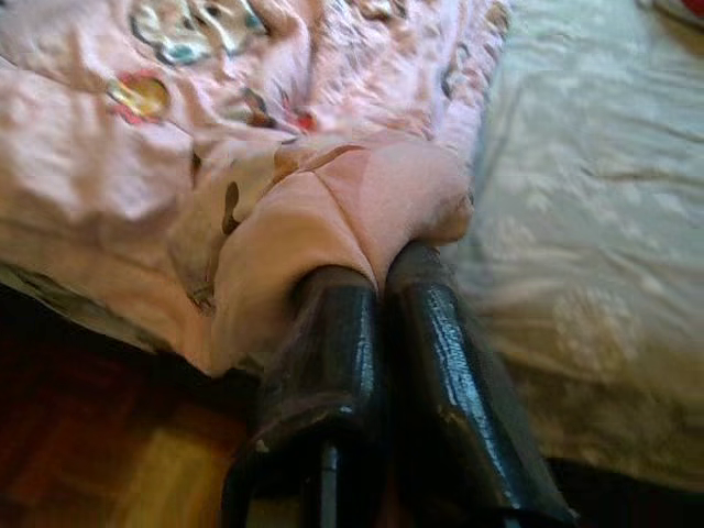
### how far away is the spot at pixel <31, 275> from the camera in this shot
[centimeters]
54.0 cm.

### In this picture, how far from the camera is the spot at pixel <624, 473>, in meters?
0.557 m.

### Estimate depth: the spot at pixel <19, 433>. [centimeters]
81.4 cm.

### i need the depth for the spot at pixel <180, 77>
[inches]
19.6 in.

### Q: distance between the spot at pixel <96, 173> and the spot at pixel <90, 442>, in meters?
0.610 m.

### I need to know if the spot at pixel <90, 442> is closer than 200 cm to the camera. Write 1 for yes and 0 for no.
1

